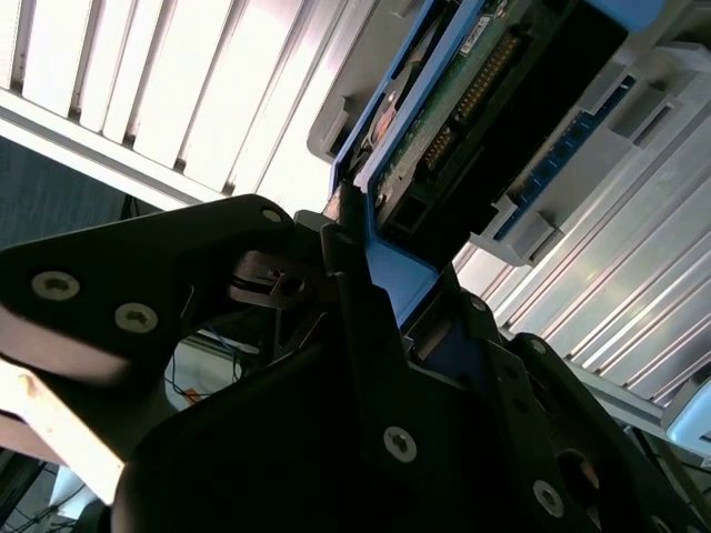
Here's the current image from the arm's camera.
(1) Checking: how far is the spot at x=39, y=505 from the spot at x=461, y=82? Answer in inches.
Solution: approx 90.9 inches
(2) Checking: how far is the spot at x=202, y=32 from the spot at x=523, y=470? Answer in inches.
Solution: approx 12.3 inches
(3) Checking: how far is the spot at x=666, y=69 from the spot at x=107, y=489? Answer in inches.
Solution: approx 14.4 inches
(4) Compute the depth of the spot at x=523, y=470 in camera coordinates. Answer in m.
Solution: The spot at x=523, y=470 sits about 0.072 meters away.
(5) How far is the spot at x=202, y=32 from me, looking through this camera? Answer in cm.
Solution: The depth is 28.8 centimeters.
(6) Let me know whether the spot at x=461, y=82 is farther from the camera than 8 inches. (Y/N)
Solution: N
